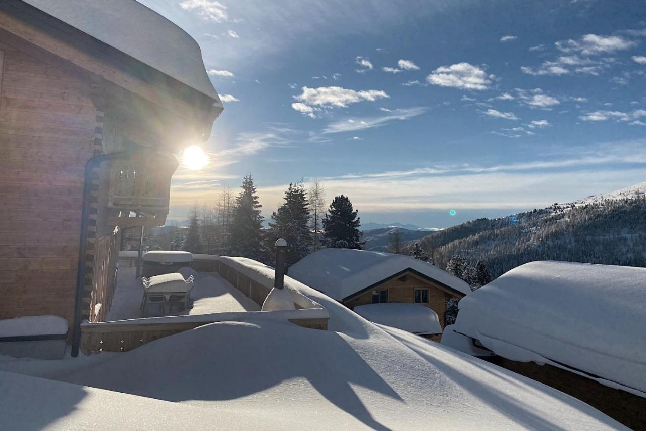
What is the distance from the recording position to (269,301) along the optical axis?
8.77 meters

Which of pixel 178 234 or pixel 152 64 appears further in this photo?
pixel 178 234

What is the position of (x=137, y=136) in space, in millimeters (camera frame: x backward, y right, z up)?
(-11117, -5523, 2359)

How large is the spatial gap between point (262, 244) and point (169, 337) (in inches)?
1223

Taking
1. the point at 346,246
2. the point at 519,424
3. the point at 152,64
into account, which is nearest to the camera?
the point at 519,424

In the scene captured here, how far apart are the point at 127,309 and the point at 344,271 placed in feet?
39.0

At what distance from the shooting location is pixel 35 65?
6.64m

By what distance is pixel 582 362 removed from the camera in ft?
37.6

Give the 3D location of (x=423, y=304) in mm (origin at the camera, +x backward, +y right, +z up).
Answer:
(-21750, 5865, -5204)

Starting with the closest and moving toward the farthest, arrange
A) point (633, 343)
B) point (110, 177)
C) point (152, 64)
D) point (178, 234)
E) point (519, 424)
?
point (519, 424) → point (152, 64) → point (110, 177) → point (633, 343) → point (178, 234)

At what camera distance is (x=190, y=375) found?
552 centimetres

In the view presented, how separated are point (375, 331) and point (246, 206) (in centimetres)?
3070

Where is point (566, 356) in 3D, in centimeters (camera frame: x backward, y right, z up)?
(-1191, 775, -451)

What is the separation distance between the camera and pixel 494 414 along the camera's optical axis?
5.73 metres

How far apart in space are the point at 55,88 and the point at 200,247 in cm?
4977

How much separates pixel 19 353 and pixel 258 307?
237 inches

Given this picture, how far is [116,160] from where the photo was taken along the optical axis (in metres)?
8.28

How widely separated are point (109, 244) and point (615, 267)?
17965mm

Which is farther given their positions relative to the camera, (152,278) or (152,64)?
(152,278)

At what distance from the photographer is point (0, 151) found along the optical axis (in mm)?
6422

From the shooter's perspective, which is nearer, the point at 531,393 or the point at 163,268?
the point at 531,393

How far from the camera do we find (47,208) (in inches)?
261

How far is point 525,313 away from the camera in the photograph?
13750mm
